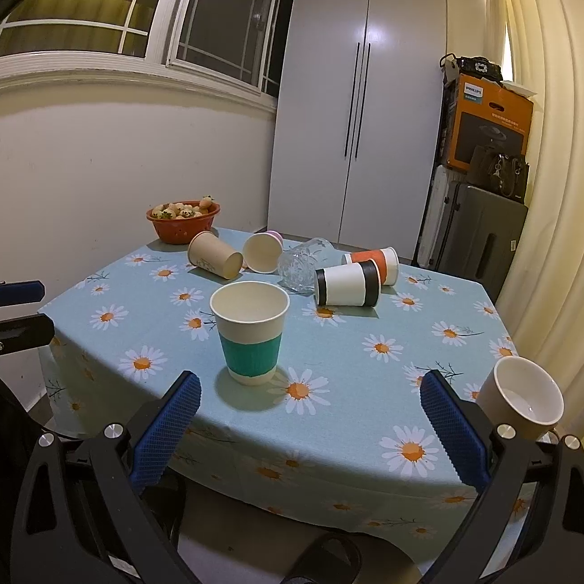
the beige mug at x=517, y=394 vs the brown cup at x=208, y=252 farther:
The brown cup
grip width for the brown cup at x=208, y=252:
2.3 inches
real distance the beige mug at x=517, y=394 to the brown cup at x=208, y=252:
20.2 inches
